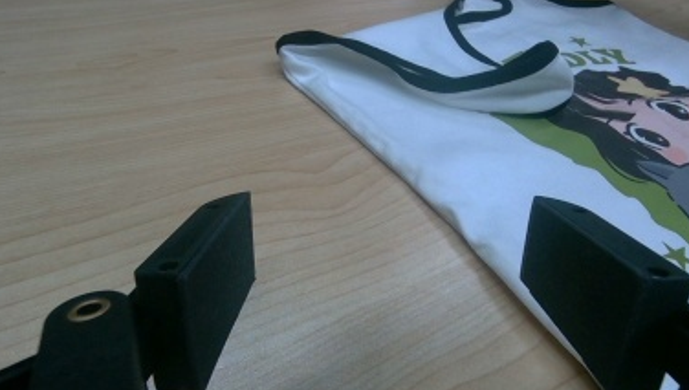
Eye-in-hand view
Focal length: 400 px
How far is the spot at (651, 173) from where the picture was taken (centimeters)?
19.8
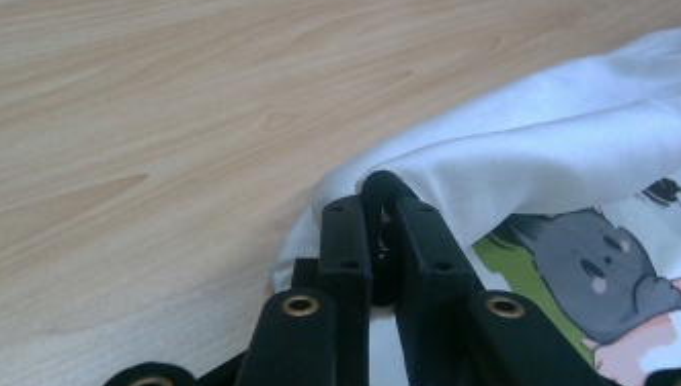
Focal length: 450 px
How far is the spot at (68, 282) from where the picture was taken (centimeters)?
16.2
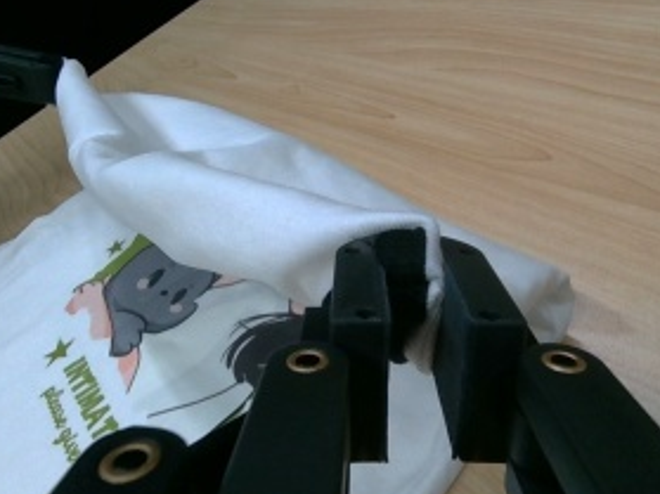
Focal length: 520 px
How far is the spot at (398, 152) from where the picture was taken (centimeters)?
27.1
